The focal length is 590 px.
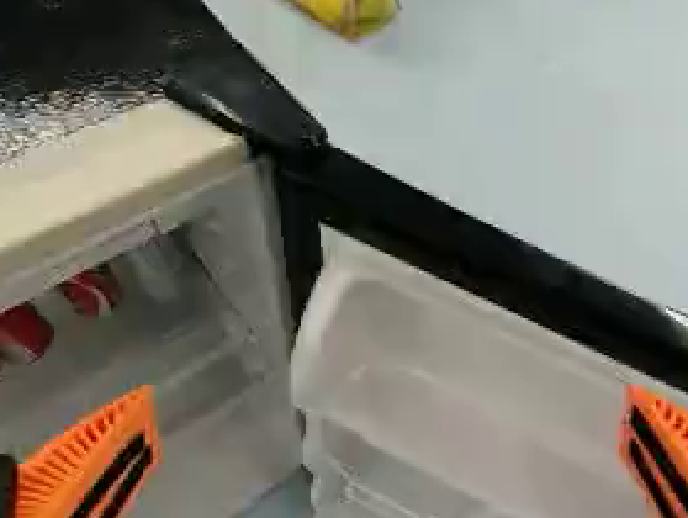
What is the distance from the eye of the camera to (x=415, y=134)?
4.582ft

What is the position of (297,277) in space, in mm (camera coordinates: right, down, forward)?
(-30, 13, 391)

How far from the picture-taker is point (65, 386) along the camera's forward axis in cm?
66.9

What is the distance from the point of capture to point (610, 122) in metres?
1.437

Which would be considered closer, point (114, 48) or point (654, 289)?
point (114, 48)

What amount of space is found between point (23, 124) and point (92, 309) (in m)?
0.402

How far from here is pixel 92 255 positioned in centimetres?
30.8

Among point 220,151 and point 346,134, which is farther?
point 346,134

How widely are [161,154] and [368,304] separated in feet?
0.453

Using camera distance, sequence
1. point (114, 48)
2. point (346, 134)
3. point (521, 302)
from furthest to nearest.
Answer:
point (346, 134) > point (114, 48) > point (521, 302)

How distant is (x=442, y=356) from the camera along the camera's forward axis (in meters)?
0.365

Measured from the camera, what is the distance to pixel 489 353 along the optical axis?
0.330 m

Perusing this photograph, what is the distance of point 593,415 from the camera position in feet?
1.077

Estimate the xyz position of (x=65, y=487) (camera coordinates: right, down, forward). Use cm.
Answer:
(-6.2, 5.1, 13.5)

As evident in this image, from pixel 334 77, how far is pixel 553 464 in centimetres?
126.8

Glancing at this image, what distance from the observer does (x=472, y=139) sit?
1393 millimetres

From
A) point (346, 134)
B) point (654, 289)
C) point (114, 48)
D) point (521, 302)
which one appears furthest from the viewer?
point (346, 134)

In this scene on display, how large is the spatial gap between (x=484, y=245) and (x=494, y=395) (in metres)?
0.123

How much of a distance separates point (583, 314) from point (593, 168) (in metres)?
1.191

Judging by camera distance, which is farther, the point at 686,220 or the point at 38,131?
the point at 686,220

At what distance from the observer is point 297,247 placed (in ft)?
1.199

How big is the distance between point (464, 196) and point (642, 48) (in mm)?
768

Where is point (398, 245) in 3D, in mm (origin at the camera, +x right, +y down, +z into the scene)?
(30, -7, 313)
